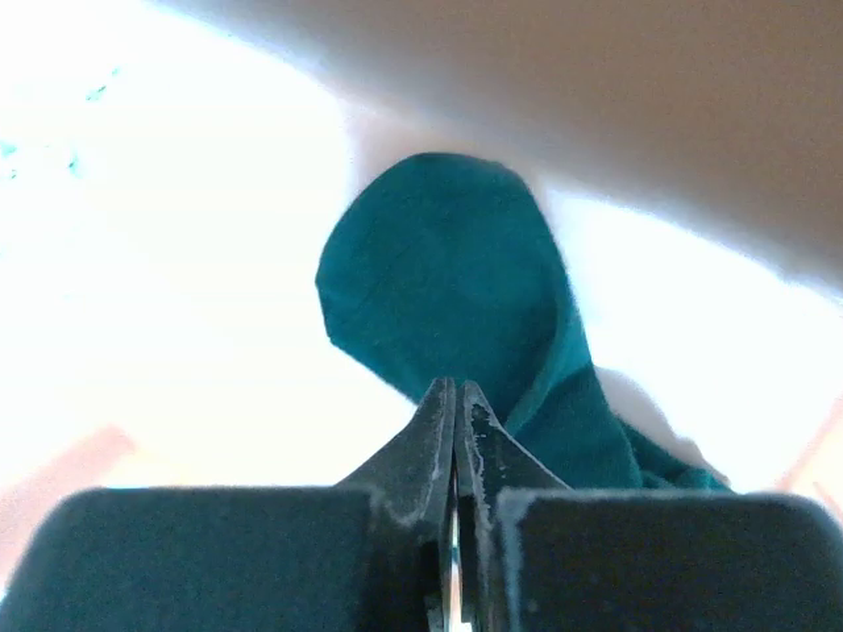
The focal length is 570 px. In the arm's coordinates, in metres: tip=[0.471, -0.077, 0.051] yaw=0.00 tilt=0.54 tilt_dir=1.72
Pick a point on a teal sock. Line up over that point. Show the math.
Teal sock: at (449, 277)
Where the gripper would land: (467, 344)
Gap right in the image ≈ -0.005 m
Gap up in the image ≈ 0.021 m
Image right, in the arm's axes = (cos(yaw), sin(yaw)) = (cos(0.00), sin(0.00)) = (1.000, 0.000)
Image up, in the arm's axes = (-sin(yaw), cos(yaw)) = (0.000, 1.000)
Move = gap right × image right + gap up × image up = -0.005 × (1.000, 0.000) + 0.021 × (0.000, 1.000) = (-0.005, 0.021) m
New position = tip + move = (0.471, -0.077) + (-0.005, 0.021) = (0.466, -0.056) m
Distance to move = √((-0.005)² + 0.021²) = 0.022 m
Lined up before moving (within 0.02 m)? 0.022 ≥ 0.02, so no
